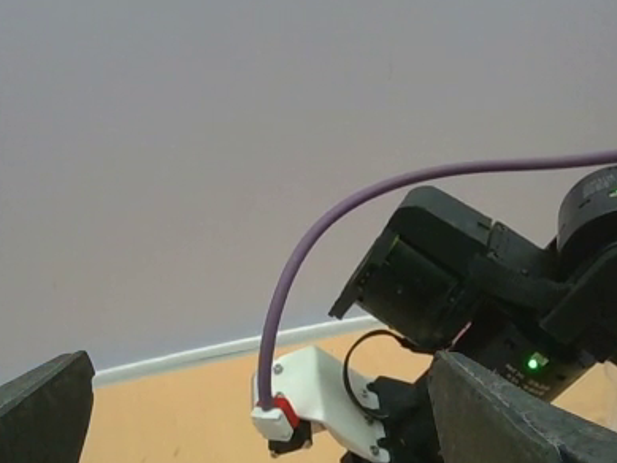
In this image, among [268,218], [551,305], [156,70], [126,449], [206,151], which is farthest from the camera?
[268,218]

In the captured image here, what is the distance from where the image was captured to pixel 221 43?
68.0 centimetres

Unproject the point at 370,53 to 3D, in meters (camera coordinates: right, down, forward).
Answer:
(0.070, -0.202, 0.735)

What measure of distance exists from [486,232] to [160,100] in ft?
1.54

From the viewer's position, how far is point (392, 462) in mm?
330

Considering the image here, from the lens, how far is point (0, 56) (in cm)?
61.8

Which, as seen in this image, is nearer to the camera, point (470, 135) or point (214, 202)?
point (214, 202)

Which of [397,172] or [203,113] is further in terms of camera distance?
[397,172]

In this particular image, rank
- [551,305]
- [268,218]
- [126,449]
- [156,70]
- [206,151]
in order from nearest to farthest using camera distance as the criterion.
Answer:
1. [551,305]
2. [126,449]
3. [156,70]
4. [206,151]
5. [268,218]

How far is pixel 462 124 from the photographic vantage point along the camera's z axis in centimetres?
80.4

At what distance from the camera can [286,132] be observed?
73.7 cm

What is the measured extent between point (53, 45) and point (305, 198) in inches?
12.78

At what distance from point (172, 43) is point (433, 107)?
12.67 inches

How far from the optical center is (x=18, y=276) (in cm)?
69.7

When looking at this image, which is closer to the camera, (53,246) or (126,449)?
(126,449)

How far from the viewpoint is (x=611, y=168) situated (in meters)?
0.30

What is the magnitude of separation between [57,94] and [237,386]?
373 mm

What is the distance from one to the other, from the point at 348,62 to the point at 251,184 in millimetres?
177

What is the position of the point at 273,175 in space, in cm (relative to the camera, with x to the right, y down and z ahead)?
(-4.2, -6.6, 75.0)

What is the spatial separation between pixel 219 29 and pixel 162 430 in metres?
0.43

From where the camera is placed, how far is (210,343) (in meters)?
0.80

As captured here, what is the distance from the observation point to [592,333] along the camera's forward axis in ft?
0.89

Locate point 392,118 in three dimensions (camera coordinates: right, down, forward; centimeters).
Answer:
(10.1, -13.5, 77.2)
